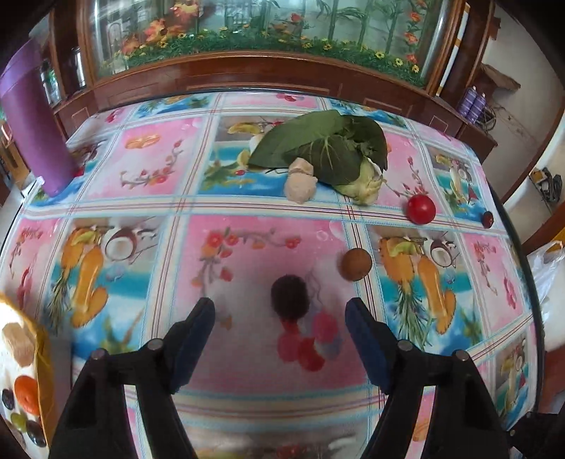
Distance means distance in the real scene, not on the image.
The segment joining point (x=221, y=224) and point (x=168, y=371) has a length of 12.0 centimeters.
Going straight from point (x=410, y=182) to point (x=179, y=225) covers 25.0 centimeters.
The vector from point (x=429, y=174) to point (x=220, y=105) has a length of 29.4 centimeters.
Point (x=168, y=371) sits 5.4 centimeters from the camera.
